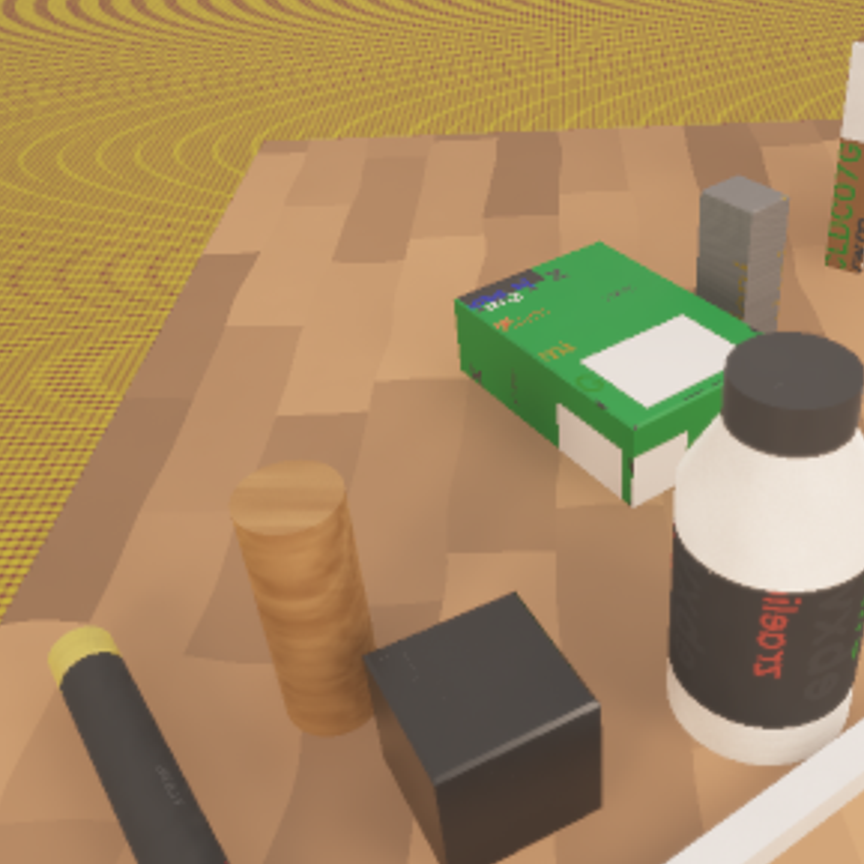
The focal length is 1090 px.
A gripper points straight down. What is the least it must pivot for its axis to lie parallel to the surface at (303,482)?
90°.
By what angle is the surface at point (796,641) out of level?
90°.
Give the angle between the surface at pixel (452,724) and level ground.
0°.
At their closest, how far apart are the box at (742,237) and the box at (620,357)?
23 millimeters.
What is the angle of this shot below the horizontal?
37°.
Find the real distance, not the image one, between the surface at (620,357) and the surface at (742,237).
75 millimeters.
